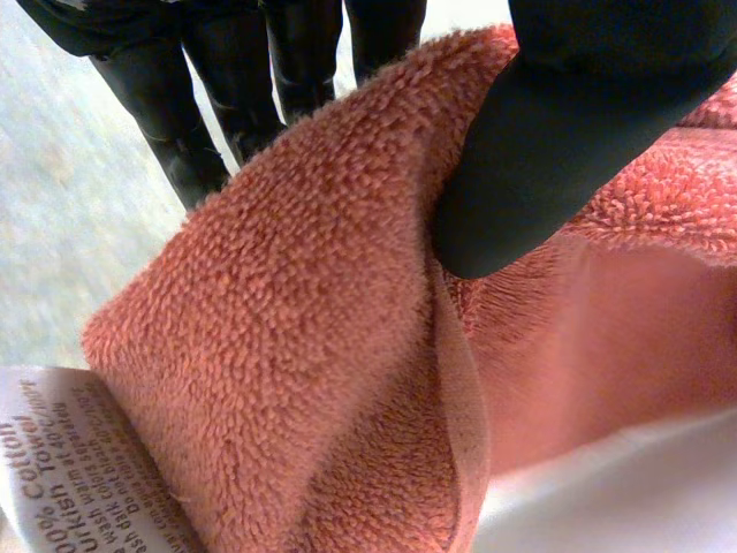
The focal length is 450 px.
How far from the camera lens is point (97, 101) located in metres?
0.603

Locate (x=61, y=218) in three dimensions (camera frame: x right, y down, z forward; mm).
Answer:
(-409, -82, 595)

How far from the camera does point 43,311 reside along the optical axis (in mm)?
593

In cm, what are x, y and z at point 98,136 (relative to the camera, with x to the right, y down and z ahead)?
(-36.7, -19.5, 60.6)

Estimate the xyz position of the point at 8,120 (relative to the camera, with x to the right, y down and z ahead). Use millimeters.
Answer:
(-456, -202, 566)

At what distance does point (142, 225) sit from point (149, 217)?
15 mm

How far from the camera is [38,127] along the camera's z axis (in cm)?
57.9

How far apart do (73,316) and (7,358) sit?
9.0 cm

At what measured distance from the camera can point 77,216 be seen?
60.2 cm

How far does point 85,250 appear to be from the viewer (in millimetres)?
608

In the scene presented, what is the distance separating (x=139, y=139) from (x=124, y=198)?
0.085 meters

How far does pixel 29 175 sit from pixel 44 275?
0.130 metres

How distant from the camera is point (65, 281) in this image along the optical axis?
1.973ft

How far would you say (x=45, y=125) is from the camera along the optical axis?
0.581 m

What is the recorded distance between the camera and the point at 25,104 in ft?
1.878

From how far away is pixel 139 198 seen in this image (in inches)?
24.85
